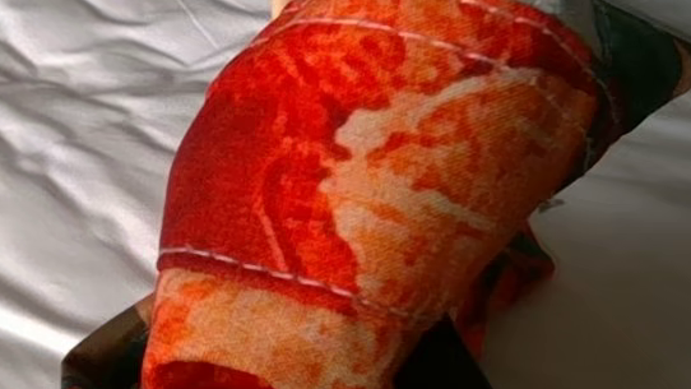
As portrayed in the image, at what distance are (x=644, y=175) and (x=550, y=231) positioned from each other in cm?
7.4

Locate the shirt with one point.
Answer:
(357,172)

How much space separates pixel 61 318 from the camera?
415 millimetres

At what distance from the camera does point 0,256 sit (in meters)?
0.433

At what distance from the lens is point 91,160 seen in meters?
0.482

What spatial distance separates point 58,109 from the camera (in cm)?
50.8

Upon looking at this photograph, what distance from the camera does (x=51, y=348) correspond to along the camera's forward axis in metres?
0.404

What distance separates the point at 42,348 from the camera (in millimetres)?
403

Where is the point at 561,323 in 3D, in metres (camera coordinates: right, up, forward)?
(0.106, -0.066, 0.444)

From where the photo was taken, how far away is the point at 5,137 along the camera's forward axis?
0.487m

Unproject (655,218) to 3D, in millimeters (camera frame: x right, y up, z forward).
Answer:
(166, -14, 492)

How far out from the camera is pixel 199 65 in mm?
549

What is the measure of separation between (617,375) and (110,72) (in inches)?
13.82
